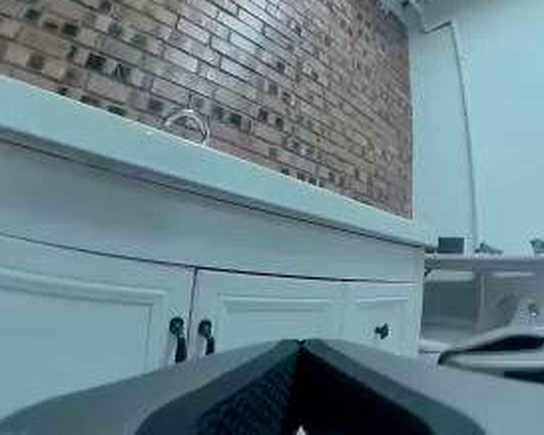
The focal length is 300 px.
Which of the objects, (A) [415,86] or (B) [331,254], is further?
(A) [415,86]

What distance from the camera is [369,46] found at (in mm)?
1487

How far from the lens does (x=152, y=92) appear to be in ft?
2.581

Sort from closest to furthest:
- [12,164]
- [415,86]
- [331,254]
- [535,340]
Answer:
[535,340], [12,164], [331,254], [415,86]

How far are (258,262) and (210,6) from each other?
93.4 centimetres

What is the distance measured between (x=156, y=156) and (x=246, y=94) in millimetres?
774

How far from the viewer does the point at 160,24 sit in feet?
2.585

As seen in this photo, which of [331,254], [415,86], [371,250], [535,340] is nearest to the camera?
[535,340]

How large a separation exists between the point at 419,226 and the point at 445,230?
1043mm

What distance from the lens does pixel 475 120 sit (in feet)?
4.616

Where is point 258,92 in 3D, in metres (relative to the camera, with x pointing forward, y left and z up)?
(1.019, 0.053, 0.446)

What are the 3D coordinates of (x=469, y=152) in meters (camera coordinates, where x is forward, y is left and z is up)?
(1.436, -1.084, 0.340)

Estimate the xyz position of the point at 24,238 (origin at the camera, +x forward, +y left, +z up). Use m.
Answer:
(0.258, 0.247, -0.026)

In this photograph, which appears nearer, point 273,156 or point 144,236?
point 144,236

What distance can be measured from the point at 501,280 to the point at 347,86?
1.184 metres

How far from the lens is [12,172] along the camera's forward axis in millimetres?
249

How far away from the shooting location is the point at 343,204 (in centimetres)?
48.9

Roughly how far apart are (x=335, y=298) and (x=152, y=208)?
0.351 metres

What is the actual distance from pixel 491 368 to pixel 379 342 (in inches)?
18.87

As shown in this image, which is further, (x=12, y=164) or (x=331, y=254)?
(x=331, y=254)

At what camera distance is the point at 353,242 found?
1.855ft

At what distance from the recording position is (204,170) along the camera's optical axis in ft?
1.109

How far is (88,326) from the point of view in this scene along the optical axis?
293 millimetres
